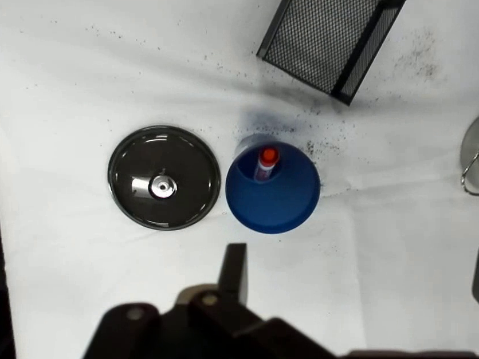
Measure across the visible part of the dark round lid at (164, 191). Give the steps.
Physical size ≈ 12.0 cm
Edges: (164, 126), (164, 229)
Size in pixels = 229 - 126 = 103 px
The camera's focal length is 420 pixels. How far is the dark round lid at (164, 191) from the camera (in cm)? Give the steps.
Distance from the camera = focal length * physical size / size in pixels = 420 * 12.0 / 103 = 48.9 cm
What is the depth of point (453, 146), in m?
0.51
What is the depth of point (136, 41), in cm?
41.8
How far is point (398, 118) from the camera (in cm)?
48.9
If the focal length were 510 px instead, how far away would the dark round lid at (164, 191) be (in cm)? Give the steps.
Distance from the camera = focal length * physical size / size in pixels = 510 * 12.0 / 103 = 59.4 cm
